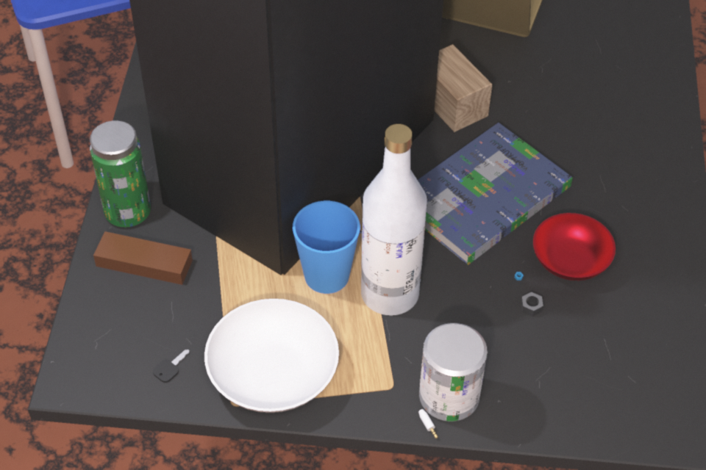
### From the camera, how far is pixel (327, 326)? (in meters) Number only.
1.61

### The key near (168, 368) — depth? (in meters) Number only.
1.61

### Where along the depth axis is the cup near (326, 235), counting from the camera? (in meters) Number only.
1.69

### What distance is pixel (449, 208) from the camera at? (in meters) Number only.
1.76

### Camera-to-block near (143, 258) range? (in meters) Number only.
1.69

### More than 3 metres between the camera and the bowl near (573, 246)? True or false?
false

